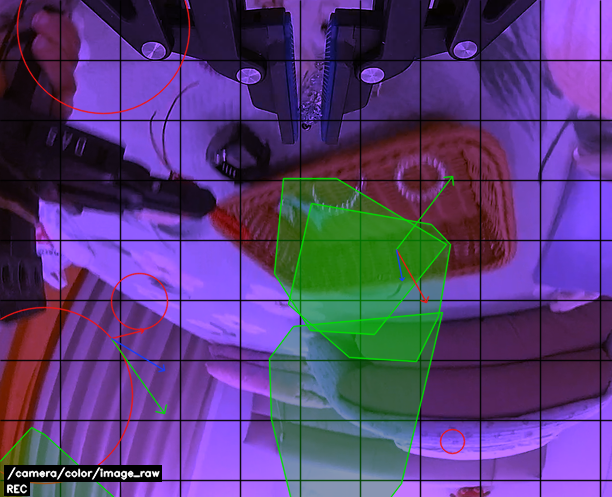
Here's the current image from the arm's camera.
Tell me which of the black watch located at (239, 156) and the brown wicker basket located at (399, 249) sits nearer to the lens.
the black watch

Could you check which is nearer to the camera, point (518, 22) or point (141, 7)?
point (141, 7)

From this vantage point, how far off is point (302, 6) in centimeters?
roughly 16.4 cm

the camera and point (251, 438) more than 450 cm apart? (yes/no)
no

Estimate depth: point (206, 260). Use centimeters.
roughly 58.3 cm

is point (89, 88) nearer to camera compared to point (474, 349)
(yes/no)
yes

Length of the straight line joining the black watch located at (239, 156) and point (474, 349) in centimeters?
roughly 56.2 cm

